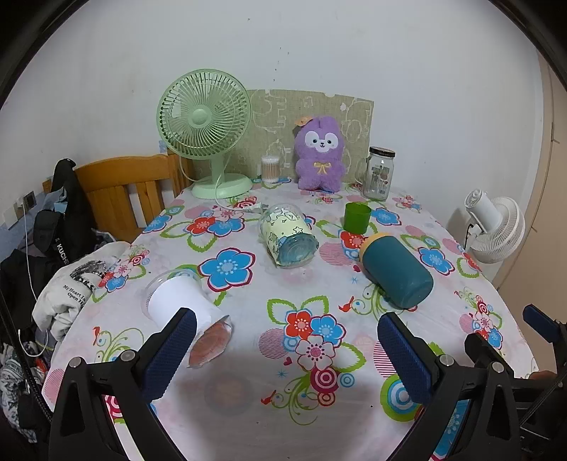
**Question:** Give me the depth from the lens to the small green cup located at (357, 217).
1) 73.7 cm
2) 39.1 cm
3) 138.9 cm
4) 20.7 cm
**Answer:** 2

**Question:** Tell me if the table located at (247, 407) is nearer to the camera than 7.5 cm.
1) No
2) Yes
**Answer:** 1

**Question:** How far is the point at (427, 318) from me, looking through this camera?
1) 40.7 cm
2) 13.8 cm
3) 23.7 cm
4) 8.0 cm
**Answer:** 3

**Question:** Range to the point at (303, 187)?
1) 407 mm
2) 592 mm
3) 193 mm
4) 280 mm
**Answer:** 2

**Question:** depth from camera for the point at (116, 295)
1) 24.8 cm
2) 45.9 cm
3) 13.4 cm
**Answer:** 1

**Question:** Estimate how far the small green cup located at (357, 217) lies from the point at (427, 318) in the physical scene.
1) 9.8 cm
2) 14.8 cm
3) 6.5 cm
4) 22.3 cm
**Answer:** 4

